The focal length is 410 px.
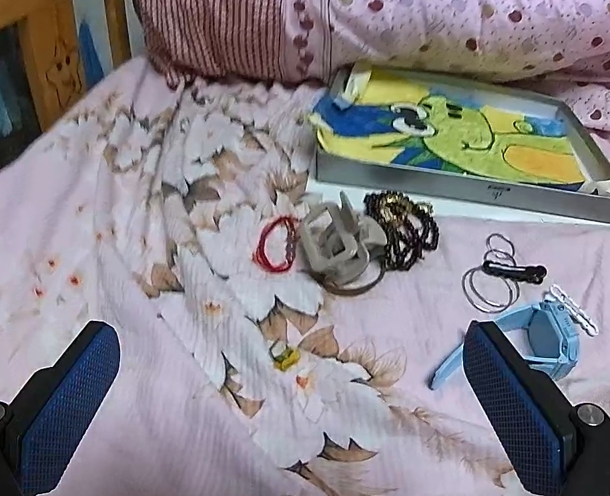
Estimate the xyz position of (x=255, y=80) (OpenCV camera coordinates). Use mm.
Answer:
(-75, -256, 589)

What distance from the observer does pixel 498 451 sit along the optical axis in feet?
0.656

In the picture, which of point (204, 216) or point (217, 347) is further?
point (204, 216)

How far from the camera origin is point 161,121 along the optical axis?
1.463 feet

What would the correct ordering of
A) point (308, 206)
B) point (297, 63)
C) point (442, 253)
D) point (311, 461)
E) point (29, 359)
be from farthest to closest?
point (297, 63)
point (308, 206)
point (442, 253)
point (29, 359)
point (311, 461)

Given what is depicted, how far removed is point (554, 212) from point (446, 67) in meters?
0.268

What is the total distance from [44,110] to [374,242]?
45.7 cm

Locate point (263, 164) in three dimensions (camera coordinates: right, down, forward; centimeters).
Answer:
(-4.0, -8.0, 38.9)

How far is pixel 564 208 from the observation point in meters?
0.363

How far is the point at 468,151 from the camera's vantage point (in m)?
0.453

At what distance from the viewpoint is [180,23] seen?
1.629ft

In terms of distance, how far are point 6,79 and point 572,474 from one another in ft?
6.005

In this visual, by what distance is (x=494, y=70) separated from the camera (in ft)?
1.606

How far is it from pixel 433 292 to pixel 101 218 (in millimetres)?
283

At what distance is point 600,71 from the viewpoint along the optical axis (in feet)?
1.603

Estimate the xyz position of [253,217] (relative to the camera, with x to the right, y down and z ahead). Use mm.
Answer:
(-44, -26, 352)

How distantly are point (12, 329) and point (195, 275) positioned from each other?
147 mm

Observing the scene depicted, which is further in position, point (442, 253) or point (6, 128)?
point (6, 128)

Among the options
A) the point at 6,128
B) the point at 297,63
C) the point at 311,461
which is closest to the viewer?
the point at 311,461

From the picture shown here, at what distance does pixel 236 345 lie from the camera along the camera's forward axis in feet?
0.826

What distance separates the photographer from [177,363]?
0.228 m

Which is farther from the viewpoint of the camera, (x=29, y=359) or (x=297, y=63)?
(x=297, y=63)

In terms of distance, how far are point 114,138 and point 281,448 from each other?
0.378 m
